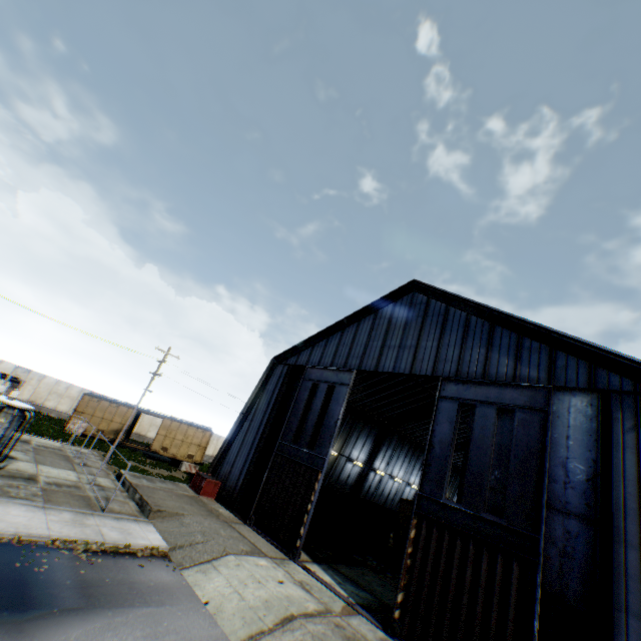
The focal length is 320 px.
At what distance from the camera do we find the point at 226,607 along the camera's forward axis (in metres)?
11.0

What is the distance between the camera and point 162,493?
19.3 metres

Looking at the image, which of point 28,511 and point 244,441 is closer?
point 28,511

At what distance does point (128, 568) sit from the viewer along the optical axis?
1140 cm

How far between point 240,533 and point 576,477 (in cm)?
1586

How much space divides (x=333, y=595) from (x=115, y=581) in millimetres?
8667

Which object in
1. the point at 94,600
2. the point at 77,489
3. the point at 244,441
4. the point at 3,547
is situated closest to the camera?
the point at 94,600

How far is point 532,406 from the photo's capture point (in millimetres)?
12984

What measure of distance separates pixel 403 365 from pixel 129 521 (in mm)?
15552

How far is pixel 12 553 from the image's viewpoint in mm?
9820

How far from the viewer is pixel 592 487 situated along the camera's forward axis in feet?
35.4

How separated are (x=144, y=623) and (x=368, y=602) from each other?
32.7 ft

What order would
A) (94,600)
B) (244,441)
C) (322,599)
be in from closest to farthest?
1. (94,600)
2. (322,599)
3. (244,441)

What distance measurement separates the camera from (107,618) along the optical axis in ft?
28.3

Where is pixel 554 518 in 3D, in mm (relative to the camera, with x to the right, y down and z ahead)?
(8038, 6799, 11016)

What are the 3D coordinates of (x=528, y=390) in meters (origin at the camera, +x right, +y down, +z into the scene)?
(8.67, 2.90, 13.38)

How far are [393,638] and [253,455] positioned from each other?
13054mm

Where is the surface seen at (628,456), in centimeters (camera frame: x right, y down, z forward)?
(1021, 450, 1062)

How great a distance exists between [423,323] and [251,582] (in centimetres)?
1476

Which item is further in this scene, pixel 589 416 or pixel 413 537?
pixel 413 537

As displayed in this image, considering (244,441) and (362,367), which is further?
(244,441)

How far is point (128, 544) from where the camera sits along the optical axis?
12.7 meters

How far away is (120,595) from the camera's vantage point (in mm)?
9781
